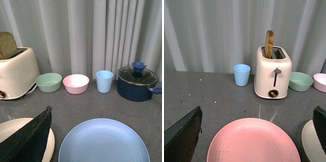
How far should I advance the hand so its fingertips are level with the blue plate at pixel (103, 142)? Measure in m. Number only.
0.171
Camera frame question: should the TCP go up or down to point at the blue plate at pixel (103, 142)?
down
